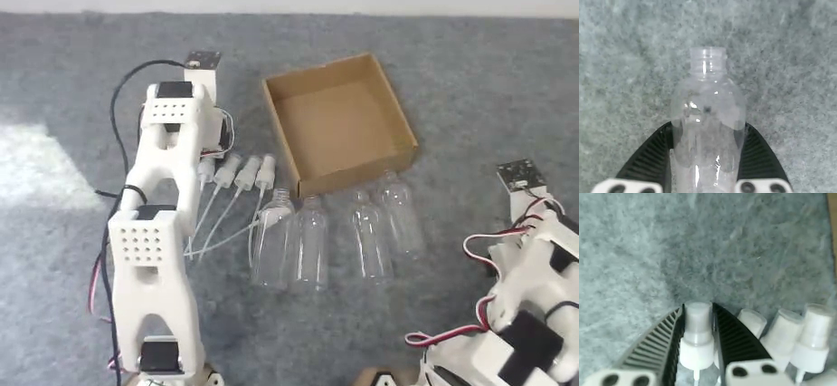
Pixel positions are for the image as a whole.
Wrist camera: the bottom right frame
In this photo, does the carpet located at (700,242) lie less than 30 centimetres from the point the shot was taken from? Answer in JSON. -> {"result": true}
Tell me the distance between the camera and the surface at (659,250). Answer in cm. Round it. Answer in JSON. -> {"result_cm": 10}
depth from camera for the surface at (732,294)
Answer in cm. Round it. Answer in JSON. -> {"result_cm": 11}
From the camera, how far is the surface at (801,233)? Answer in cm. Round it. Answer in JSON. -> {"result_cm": 10}
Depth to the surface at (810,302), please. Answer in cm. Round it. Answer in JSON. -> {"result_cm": 12}
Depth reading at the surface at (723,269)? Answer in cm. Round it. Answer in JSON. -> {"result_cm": 11}
